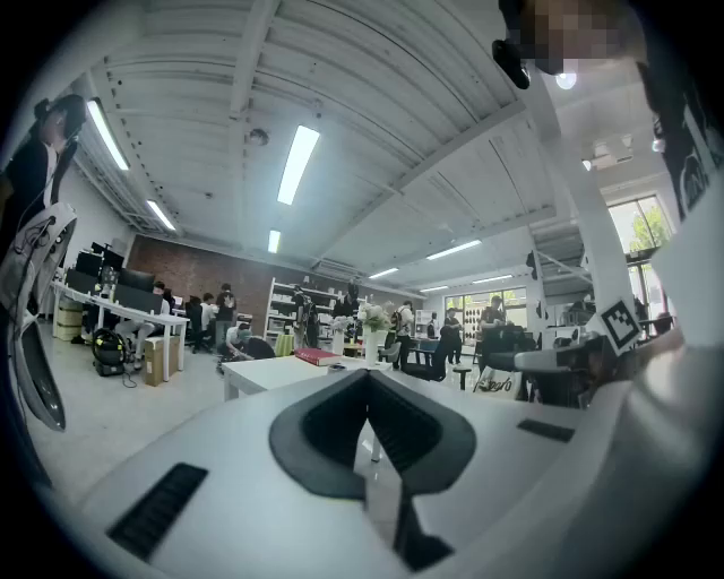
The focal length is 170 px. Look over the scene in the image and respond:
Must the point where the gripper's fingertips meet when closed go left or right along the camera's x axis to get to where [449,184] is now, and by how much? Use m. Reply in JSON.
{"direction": "right", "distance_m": 1.149}

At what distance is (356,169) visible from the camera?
1920mm

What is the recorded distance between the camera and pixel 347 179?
2.10m

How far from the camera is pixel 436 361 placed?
2.16 metres

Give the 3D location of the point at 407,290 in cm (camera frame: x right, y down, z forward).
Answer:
(137.6, 4.3, 538.0)

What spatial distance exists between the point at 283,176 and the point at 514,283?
664.3cm

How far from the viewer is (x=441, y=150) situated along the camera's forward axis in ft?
4.84

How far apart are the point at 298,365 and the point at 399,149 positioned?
2.25m

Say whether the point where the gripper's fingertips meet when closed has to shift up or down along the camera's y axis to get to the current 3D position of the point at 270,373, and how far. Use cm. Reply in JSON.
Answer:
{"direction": "down", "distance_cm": 31.6}

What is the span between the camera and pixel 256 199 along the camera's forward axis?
2.46 m

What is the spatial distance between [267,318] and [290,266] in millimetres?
1695

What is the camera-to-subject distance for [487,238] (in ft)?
9.18

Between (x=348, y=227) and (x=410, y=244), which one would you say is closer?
(x=348, y=227)

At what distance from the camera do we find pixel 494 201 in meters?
2.10

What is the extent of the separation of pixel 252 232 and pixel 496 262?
21.340ft

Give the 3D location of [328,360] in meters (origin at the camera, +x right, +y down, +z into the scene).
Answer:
(-0.208, 0.410, 0.925)

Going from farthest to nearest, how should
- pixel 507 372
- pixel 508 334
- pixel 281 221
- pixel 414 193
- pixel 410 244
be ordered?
pixel 410 244 > pixel 281 221 > pixel 414 193 > pixel 508 334 > pixel 507 372

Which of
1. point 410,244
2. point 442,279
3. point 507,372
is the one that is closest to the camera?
point 507,372

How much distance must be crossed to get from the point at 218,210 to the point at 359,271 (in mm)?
4109

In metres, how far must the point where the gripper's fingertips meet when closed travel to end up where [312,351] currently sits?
1.07

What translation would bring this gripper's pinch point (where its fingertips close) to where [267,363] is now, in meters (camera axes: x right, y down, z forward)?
(-0.519, 0.341, 0.676)

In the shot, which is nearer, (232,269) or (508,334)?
(508,334)

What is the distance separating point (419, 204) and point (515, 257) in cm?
339.6

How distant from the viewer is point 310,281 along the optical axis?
196.46 inches

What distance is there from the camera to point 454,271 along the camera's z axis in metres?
5.00

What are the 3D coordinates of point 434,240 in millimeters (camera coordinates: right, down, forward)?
(1528, -1060, 3502)
